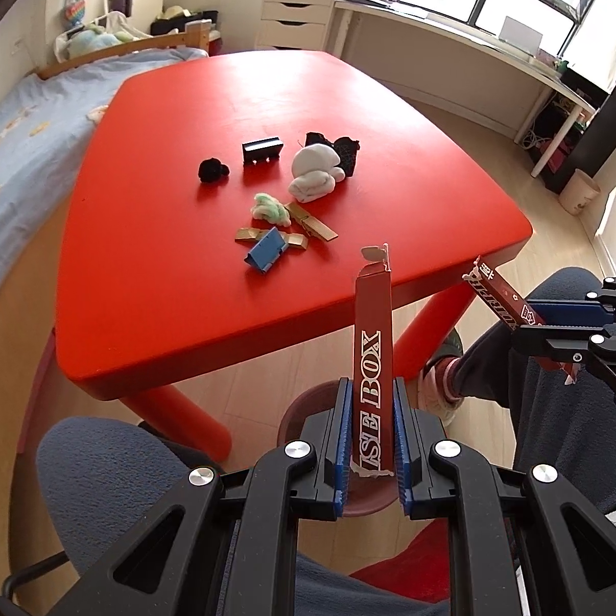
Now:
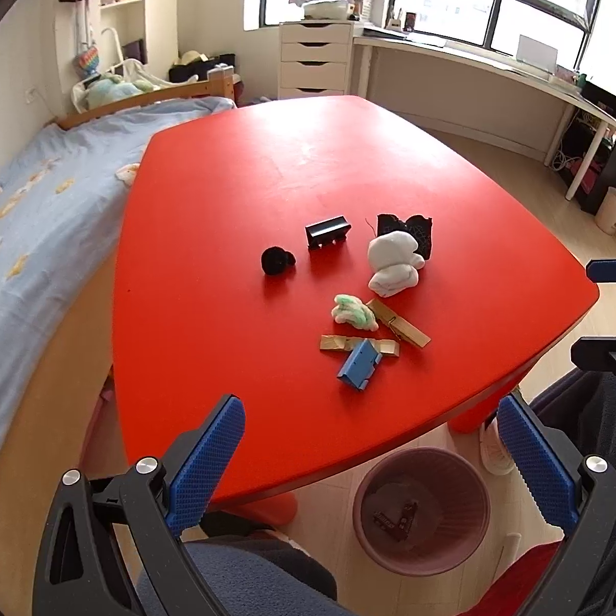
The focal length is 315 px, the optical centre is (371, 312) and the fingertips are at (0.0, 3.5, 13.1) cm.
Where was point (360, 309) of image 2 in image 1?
[275, 205]
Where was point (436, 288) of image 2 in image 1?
[356, 200]
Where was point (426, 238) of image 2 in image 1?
[351, 156]
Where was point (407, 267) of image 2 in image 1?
[324, 174]
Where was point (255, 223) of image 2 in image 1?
[203, 146]
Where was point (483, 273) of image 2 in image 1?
[407, 194]
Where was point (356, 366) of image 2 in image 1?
[261, 249]
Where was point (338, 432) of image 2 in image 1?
[238, 308]
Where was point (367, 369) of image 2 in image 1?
[272, 254]
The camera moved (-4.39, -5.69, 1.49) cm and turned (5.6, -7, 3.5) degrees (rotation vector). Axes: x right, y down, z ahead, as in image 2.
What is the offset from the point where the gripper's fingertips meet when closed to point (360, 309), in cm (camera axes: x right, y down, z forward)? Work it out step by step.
Same point in image 1: (275, 205)
Lens distortion: too large to triangulate
Depth by eye ~ 23.8 cm
Right of the camera = (x - centre x) * depth / focal length = (360 - 371) * 23.8 / 315 = -0.8 cm
Down from the camera = (y - centre y) * depth / focal length = (309 - 312) * 23.8 / 315 = -0.2 cm
Offset = (right, down, depth) - fingertips = (-0.8, -0.2, 23.8) - (0.0, 3.5, 13.1) = (-0.8, -3.7, 10.7) cm
Between the fingers? no
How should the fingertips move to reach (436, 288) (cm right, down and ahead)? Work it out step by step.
Same point in image 1: (356, 200)
Lens distortion: too large to triangulate
Depth by eye ~ 28.4 cm
Right of the camera = (x - centre x) * depth / focal length = (436 - 371) * 28.4 / 315 = 5.9 cm
Down from the camera = (y - centre y) * depth / focal length = (288 - 312) * 28.4 / 315 = -2.2 cm
Offset = (right, down, depth) - fingertips = (5.9, -2.2, 28.4) - (0.0, 3.5, 13.1) = (5.9, -5.7, 15.3) cm
Between the fingers? no
